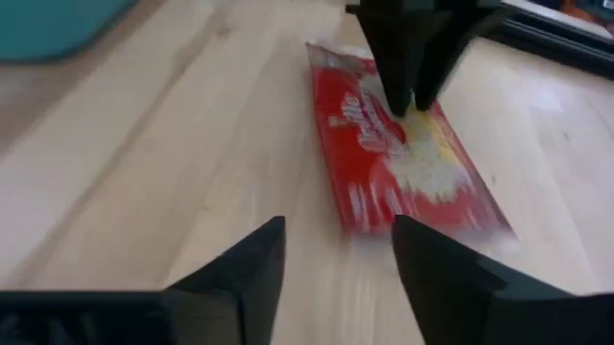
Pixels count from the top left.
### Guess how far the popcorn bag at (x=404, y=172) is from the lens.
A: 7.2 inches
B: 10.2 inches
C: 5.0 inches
A

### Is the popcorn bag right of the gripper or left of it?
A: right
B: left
A

